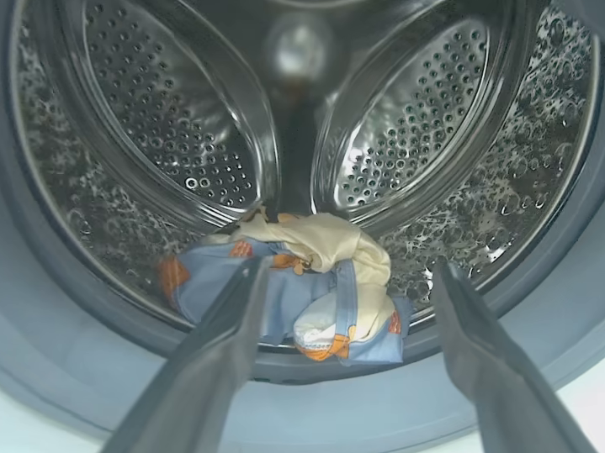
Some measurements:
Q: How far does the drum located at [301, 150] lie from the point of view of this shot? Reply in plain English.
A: I'd estimate 548 mm.
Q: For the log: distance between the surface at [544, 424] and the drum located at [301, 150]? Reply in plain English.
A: Somewhere around 509 mm.
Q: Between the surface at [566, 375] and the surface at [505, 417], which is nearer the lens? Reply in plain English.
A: The surface at [505, 417] is closer.
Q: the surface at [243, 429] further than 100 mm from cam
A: Yes
